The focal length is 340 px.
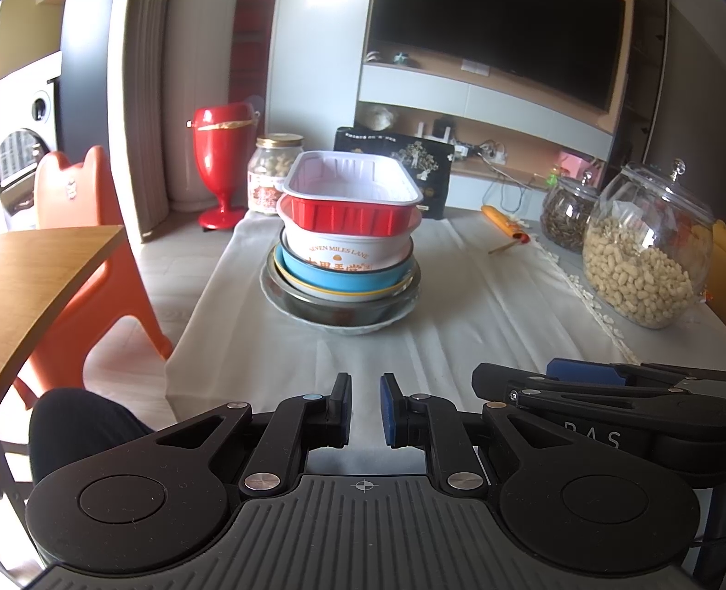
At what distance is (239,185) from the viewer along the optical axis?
1.375 meters

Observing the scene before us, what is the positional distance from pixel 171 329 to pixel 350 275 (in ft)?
2.668

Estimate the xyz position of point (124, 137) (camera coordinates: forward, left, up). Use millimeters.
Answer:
(998, 926, 614)

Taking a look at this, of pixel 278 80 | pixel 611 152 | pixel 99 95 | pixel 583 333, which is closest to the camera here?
pixel 583 333

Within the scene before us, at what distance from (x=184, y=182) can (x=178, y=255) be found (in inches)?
20.73

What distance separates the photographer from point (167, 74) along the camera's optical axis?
1.175 meters

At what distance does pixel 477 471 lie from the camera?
0.204 feet

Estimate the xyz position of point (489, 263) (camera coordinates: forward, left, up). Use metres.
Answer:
(0.565, -0.218, 0.055)

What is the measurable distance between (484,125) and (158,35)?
1959mm

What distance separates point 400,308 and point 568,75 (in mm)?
2244

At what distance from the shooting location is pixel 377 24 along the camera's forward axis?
1352 millimetres

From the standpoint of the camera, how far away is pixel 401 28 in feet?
4.550

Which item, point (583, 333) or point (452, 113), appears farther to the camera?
point (452, 113)

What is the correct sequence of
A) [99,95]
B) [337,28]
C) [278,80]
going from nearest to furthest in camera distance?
[99,95]
[337,28]
[278,80]

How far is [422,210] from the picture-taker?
0.680 m

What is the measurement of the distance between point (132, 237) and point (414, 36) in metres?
1.703

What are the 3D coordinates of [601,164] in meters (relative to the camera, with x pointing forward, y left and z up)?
(1.841, -1.652, 0.909)

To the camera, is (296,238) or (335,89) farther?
(335,89)

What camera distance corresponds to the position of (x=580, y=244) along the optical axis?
2.145ft

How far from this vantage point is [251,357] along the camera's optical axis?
334 millimetres

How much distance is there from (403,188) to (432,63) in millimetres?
1768

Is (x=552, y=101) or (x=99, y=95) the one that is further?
(x=552, y=101)

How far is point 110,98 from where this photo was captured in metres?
0.889
